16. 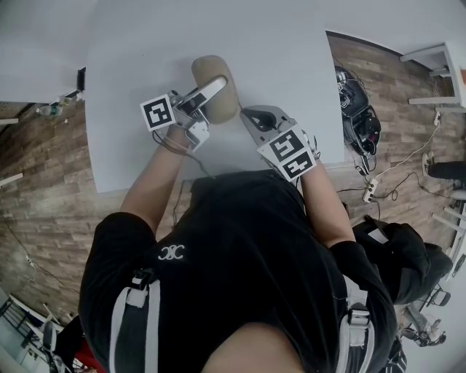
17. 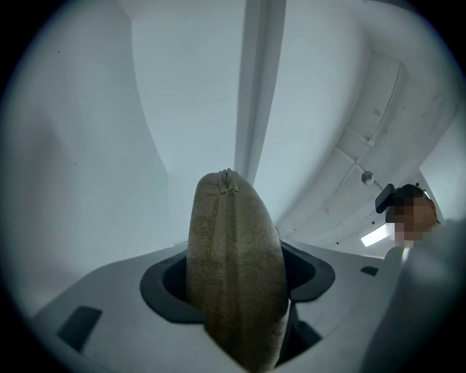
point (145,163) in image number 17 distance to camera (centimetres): 45.0
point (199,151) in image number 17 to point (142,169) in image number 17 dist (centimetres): 44.4
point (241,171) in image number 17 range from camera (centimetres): 113.1
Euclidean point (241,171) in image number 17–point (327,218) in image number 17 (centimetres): 232.6
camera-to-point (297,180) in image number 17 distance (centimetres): 154.9
